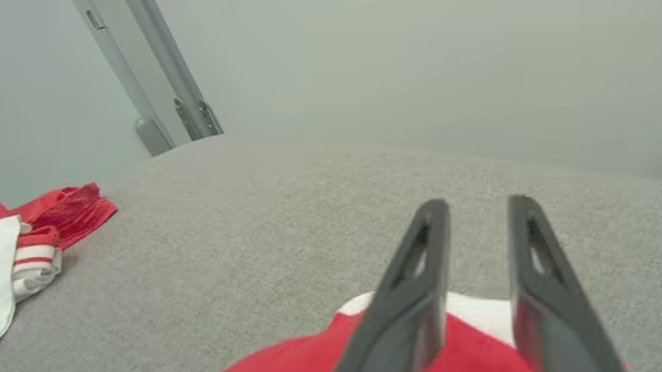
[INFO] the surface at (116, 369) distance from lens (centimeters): 29.0
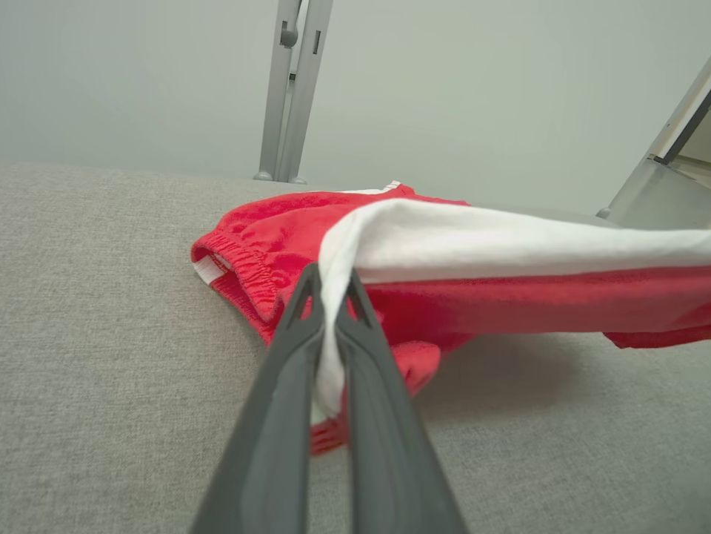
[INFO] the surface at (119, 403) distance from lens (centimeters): 15.9
